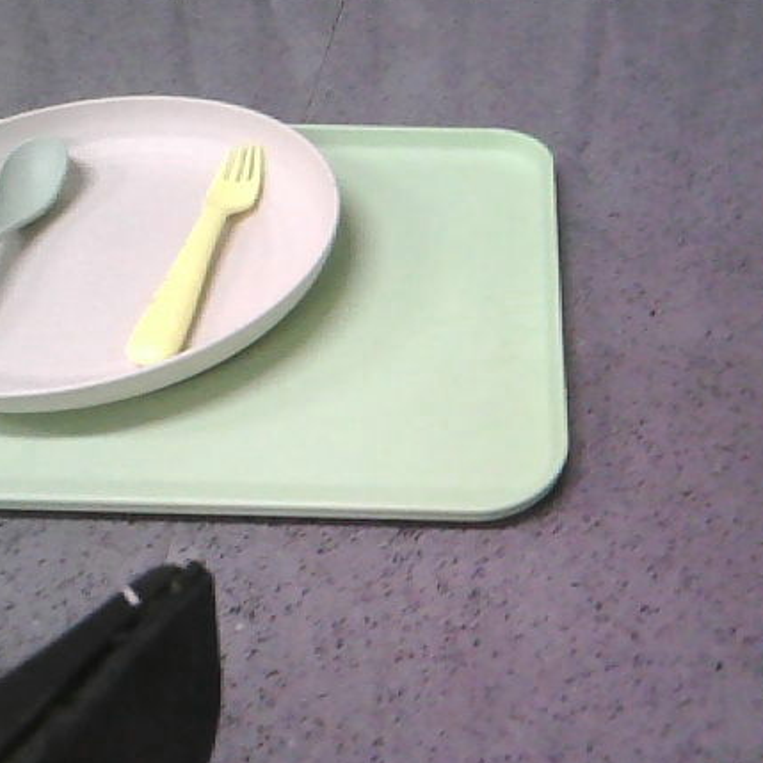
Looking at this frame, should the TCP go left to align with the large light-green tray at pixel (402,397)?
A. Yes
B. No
A
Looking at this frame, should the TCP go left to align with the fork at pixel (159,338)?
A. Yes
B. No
A
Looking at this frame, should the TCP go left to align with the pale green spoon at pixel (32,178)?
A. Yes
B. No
A
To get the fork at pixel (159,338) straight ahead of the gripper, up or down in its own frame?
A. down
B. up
A
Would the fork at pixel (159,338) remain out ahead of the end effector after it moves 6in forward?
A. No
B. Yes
B
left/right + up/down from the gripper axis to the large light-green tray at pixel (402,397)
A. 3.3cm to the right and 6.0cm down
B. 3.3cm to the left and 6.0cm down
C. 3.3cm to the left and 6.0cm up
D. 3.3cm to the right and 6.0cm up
B
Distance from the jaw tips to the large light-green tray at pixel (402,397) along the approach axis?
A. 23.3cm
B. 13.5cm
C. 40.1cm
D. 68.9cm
A
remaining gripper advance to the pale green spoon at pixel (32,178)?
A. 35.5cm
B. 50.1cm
A
